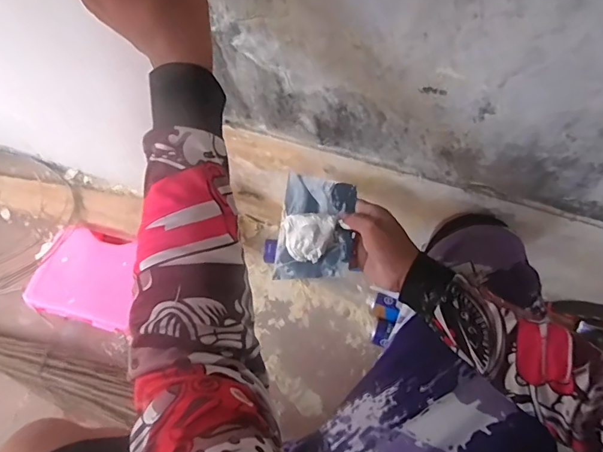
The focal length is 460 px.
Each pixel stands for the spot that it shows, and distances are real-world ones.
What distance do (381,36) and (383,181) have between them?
0.268 metres

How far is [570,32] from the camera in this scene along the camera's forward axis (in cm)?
35.8

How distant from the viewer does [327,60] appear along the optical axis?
18.29 inches

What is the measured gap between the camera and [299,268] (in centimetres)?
59.0

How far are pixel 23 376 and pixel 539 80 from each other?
84.7 cm

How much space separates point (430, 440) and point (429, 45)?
1.342 ft

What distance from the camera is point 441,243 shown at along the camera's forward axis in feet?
1.959

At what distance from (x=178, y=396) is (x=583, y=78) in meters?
0.413

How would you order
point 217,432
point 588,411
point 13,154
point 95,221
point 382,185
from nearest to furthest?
point 217,432 → point 588,411 → point 382,185 → point 95,221 → point 13,154

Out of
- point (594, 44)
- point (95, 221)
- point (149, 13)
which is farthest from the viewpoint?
point (95, 221)

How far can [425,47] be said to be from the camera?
1.354 feet

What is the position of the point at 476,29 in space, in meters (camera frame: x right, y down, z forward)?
(0.146, -0.164, 0.380)

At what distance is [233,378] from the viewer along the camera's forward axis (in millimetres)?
317

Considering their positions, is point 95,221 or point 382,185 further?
point 95,221

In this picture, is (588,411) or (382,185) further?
(382,185)

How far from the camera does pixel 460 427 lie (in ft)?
1.666

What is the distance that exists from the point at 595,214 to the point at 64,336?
860 millimetres

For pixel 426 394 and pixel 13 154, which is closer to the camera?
pixel 426 394

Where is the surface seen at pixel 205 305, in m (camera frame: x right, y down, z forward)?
(-0.071, 0.058, 0.336)

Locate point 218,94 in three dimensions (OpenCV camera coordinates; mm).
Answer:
(-70, -112, 385)

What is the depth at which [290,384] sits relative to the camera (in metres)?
0.827

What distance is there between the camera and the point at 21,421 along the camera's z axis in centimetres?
74.3

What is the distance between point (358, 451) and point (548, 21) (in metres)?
0.452
